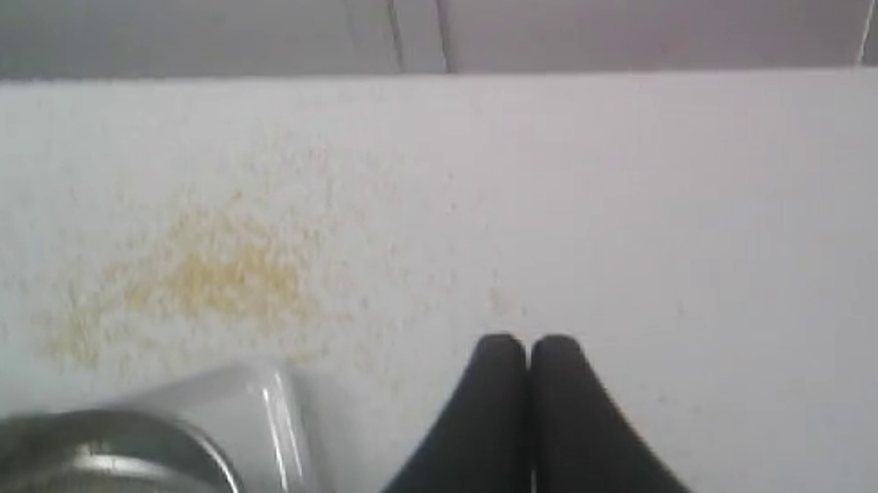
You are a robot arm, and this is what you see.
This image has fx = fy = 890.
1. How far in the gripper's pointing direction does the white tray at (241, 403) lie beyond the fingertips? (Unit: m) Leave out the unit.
0.291
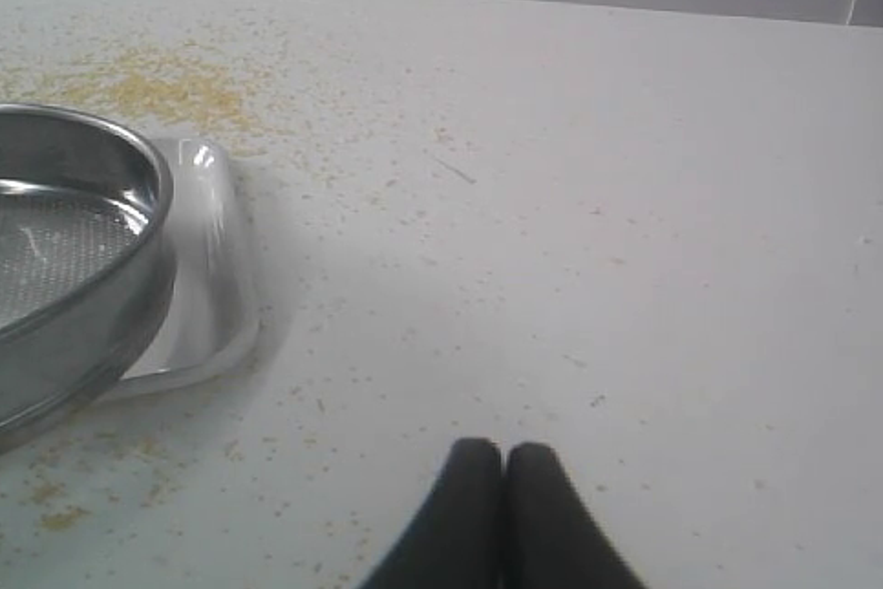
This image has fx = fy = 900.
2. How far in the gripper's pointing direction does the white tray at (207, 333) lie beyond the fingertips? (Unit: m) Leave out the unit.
0.244
